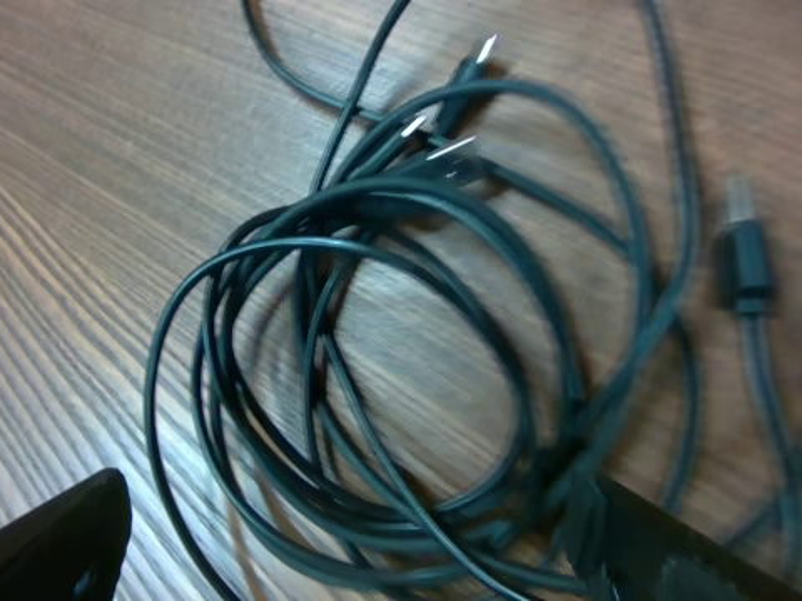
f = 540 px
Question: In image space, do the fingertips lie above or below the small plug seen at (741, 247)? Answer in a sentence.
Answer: In the photo, the fingertips are below the small plug seen at (741, 247).

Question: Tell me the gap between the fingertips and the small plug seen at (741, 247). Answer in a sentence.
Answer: The gap from the gripper tips to the small plug seen at (741, 247) is around 4.1 in.

